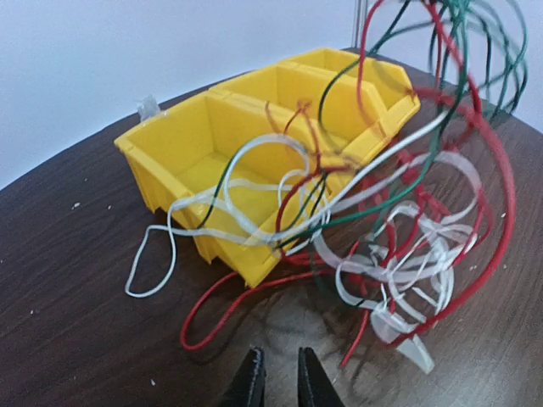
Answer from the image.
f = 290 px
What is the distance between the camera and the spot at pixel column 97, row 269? About 22.8 centimetres
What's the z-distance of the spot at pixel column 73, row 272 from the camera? About 22.5 centimetres
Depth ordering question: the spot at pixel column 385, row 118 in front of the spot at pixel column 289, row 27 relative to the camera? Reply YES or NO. YES
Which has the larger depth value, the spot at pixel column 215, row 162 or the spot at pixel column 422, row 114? The spot at pixel column 422, row 114
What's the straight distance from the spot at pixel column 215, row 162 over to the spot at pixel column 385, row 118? About 20.5 centimetres
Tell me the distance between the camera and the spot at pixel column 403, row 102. About 34.5 centimetres
